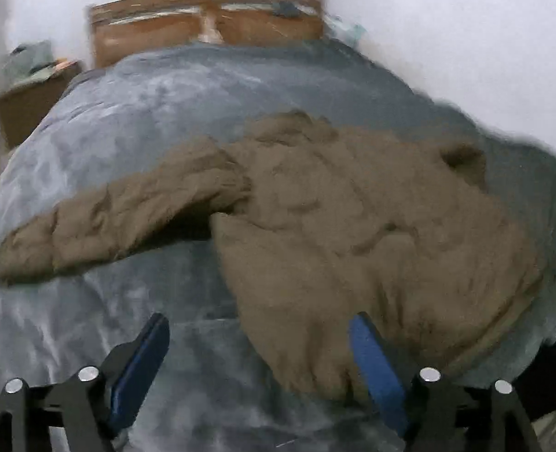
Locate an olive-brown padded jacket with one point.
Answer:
(350, 236)

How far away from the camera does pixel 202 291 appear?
306mm

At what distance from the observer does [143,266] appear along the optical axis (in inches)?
12.74

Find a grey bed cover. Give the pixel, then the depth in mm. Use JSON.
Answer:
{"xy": [130, 126], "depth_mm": 723}

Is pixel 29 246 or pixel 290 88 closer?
pixel 29 246

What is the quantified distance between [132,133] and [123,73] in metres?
0.95

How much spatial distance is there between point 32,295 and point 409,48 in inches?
76.31

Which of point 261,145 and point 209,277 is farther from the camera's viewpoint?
point 261,145

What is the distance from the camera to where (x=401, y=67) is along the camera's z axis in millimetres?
1445

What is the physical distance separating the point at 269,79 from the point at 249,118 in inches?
21.20

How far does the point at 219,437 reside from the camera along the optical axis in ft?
0.64

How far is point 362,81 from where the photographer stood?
134.5cm

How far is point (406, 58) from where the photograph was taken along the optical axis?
1.38m

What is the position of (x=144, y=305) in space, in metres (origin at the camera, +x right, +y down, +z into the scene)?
(-0.150, 0.089, 0.284)

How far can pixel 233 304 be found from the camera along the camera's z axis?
0.30 m

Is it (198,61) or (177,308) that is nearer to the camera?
(177,308)

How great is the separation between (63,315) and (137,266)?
0.12 metres

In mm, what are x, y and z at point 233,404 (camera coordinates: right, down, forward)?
(-39, 162, 217)

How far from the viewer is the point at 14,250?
27.9 cm
